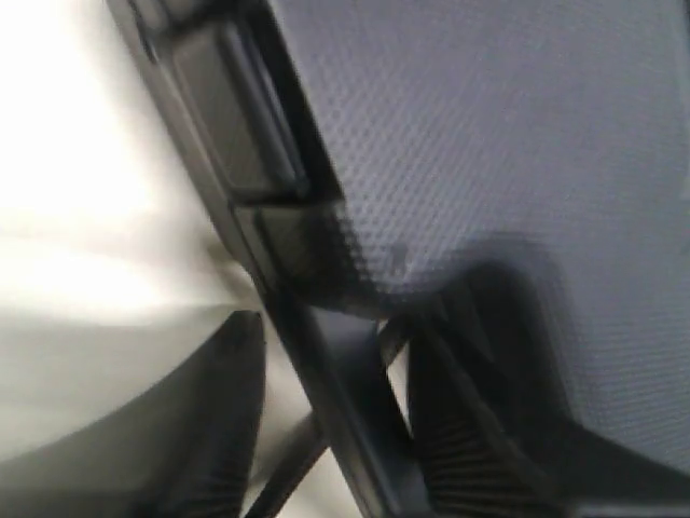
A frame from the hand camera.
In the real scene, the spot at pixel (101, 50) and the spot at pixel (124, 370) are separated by 7.1 centimeters, point to point.
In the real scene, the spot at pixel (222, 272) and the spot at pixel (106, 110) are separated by 4.5 centimeters, point to point.
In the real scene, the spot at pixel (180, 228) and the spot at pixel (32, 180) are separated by 3.1 centimeters, point to point.
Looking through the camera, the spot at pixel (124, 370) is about 12.2 centimeters away.
